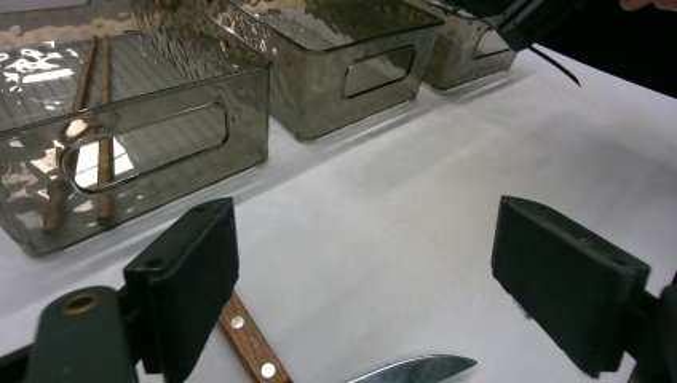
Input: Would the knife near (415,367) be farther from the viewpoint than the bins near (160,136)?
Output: No.
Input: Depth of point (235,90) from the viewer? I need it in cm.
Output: Close to 19.8cm.
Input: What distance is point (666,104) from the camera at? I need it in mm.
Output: Roughly 431mm from the viewpoint.
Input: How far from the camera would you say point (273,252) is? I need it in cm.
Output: Depth: 20.4cm.
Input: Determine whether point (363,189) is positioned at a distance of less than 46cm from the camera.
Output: Yes.
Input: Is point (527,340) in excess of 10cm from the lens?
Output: Yes.
